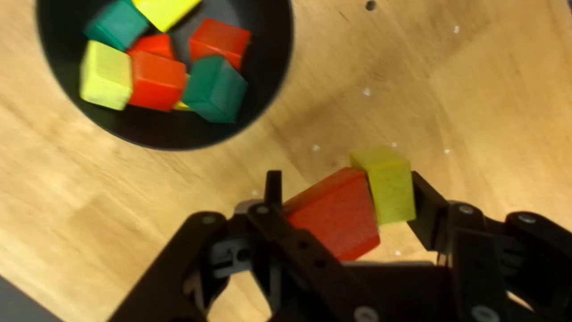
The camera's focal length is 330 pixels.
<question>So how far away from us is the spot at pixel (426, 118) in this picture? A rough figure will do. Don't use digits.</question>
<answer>thirty-three centimetres</answer>
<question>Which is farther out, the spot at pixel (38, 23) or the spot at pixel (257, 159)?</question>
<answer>the spot at pixel (257, 159)</answer>
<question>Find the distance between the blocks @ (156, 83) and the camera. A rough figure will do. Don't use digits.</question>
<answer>twenty-five centimetres</answer>
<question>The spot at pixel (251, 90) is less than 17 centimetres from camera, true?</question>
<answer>no</answer>
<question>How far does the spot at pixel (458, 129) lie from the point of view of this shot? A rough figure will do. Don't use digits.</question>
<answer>thirty-four centimetres</answer>
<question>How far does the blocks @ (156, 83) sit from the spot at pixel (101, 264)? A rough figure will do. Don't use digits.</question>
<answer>twenty-one centimetres</answer>
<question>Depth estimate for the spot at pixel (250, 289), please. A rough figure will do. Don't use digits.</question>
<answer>thirty-eight centimetres</answer>
